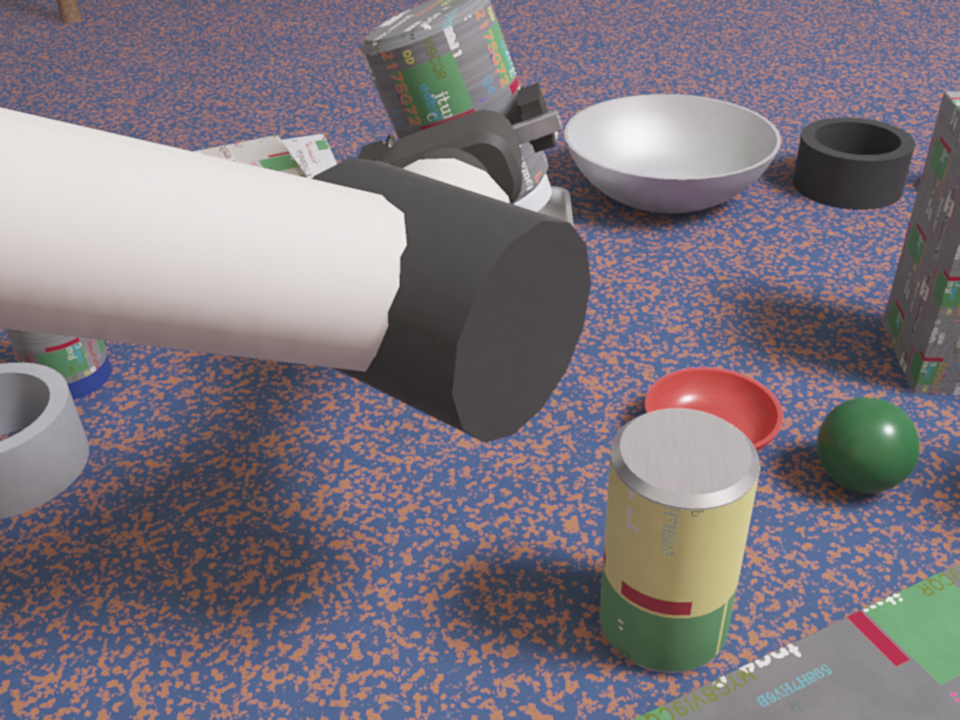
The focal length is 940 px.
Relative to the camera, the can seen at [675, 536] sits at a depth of 41.0 centimeters.
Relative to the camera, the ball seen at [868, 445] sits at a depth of 53.4 centimeters.
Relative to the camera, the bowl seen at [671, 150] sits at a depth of 94.0 centimeters.
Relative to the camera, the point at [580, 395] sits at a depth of 65.2 centimeters.
